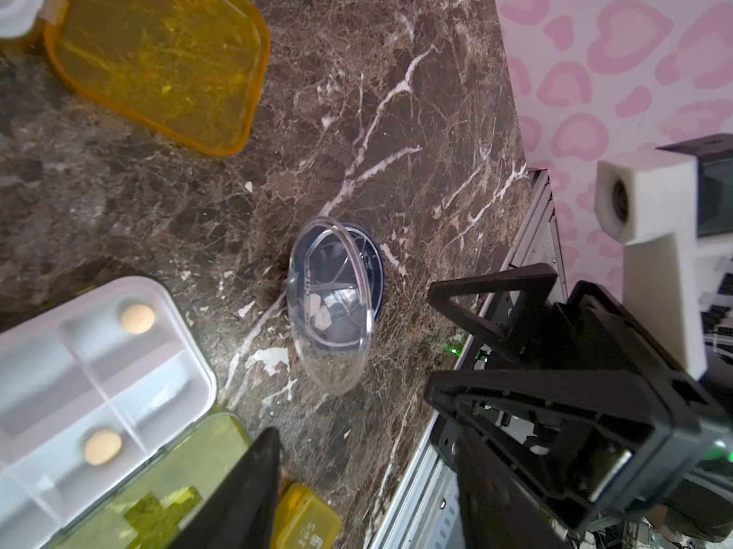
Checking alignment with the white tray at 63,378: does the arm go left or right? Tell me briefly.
Left, judging by the image.
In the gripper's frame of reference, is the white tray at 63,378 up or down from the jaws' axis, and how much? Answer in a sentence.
Go 0.7 cm up.
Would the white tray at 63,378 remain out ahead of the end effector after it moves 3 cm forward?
no
